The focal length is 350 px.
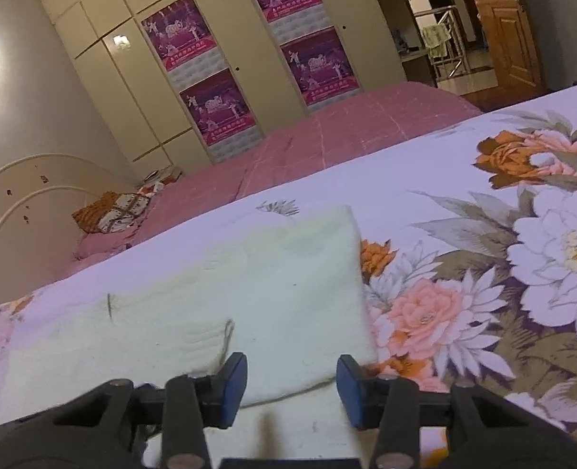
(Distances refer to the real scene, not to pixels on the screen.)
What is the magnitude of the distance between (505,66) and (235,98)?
2.355m

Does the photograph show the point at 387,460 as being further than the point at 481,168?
No

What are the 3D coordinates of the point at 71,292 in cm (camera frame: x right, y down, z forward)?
(-32.4, 7.6, 45.6)

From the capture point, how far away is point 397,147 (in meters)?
0.402

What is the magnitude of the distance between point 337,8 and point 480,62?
3117 mm

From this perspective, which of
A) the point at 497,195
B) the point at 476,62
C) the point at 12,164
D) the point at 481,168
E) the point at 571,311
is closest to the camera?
the point at 571,311

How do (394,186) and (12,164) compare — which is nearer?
(394,186)

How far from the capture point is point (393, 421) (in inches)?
2.68

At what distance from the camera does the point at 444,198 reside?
279 mm

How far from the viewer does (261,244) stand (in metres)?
0.319

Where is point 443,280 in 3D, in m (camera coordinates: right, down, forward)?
(0.098, 0.027, 0.209)

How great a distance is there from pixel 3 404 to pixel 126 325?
0.230m

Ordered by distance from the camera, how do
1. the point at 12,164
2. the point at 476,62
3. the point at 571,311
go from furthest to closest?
the point at 476,62
the point at 12,164
the point at 571,311

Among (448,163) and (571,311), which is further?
(448,163)

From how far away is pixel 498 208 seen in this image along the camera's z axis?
239mm

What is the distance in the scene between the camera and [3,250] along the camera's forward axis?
3.854 feet

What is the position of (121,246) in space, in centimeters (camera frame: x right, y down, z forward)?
(-76.6, 3.8, 151.2)

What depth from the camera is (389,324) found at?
7.92 inches

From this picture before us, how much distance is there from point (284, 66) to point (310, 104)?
32.8 centimetres

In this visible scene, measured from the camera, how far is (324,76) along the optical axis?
226.8 centimetres

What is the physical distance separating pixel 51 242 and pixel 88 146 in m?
0.862

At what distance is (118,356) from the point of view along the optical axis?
0.276 meters

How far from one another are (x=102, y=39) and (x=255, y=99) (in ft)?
4.022
